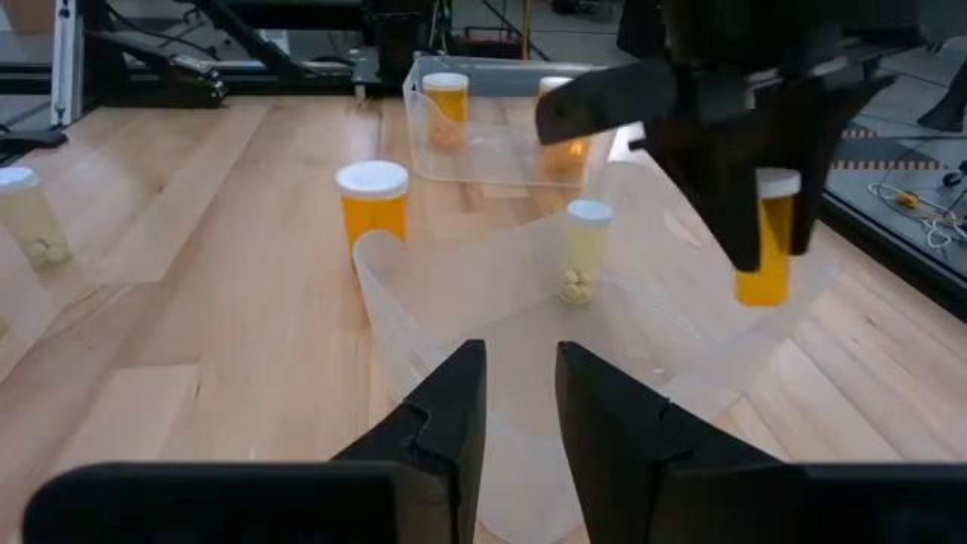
The Euclidean distance from the gripper fingertips to the white cap at pixel x=370, y=180 is 9.0 in.
